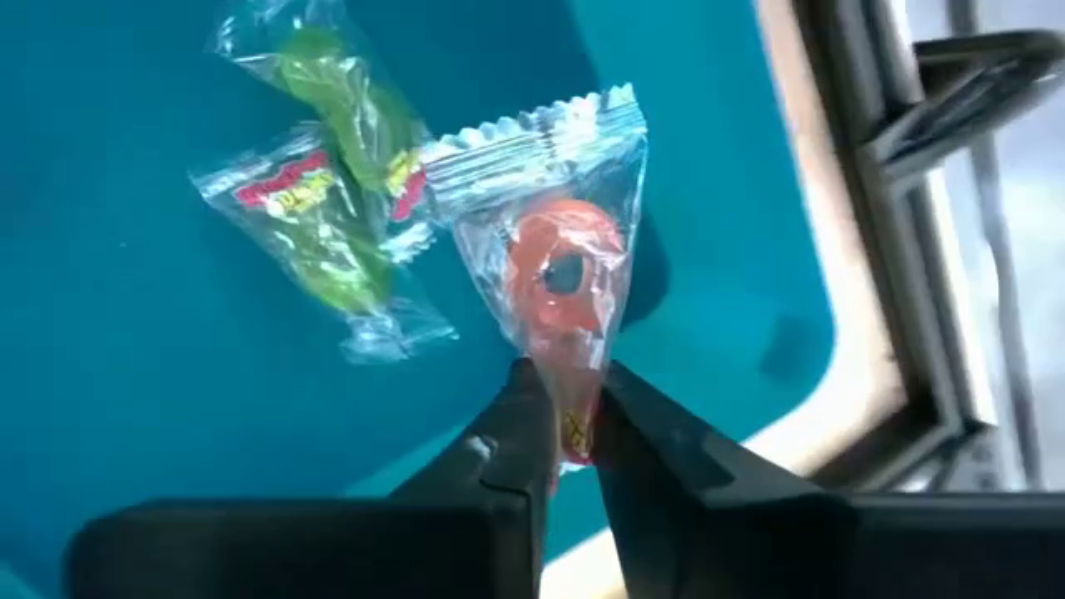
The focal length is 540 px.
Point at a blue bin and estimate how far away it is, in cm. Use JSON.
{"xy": [183, 391], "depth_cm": 16.3}
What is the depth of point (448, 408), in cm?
18.8
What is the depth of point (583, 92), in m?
0.169
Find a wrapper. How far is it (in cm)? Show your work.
Pixel: (283, 190)
Edge pixels: (256, 150), (390, 360)
Size in the image = sqrt((390 - 256)^2 + (360 - 150)^2) = 249 px
Real size: about 7.2 cm
Depth = focal length * real size / size in the image = 540 * 7.2 / 249 = 15.6 cm
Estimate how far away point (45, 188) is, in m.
0.139
